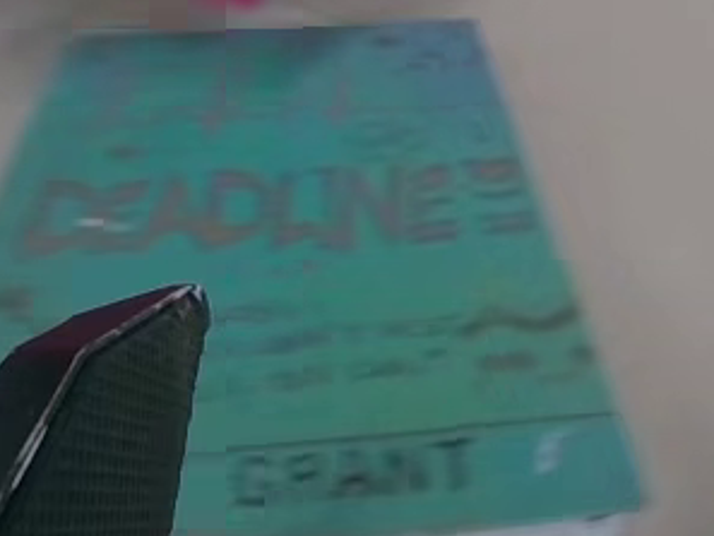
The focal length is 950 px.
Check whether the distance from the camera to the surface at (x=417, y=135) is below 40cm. yes
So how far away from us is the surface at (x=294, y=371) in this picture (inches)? I'd estimate 8.9in.
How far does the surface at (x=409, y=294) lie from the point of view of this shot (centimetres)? I'd say 24.7cm.
